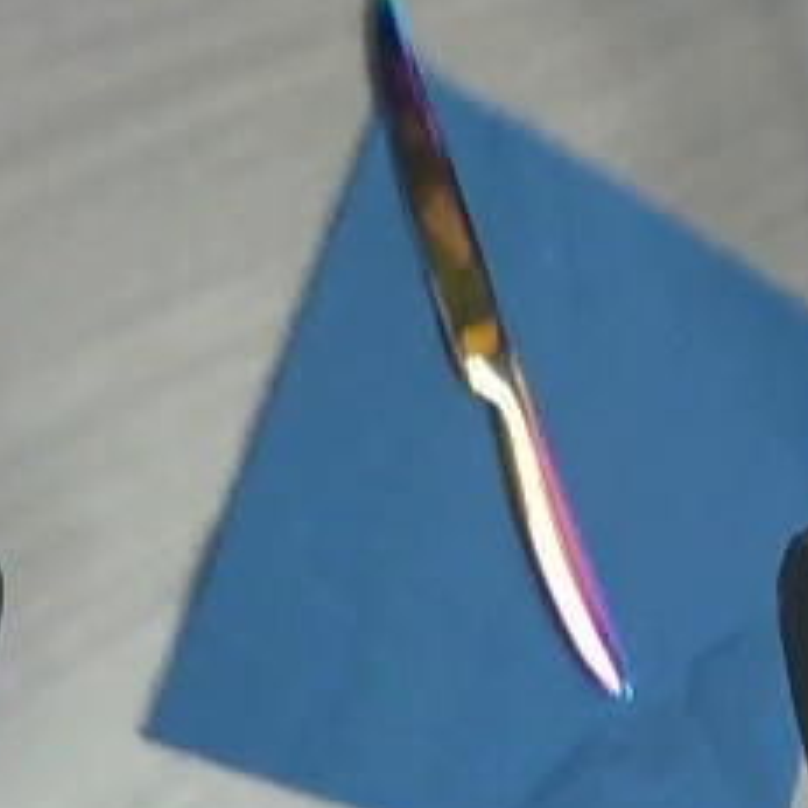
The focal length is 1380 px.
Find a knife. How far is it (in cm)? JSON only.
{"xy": [463, 292], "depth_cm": 39.0}
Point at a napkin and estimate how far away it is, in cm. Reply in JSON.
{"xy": [369, 659], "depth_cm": 36.8}
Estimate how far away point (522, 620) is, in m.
0.392
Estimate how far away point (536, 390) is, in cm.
40.2
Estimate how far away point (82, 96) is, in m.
0.346
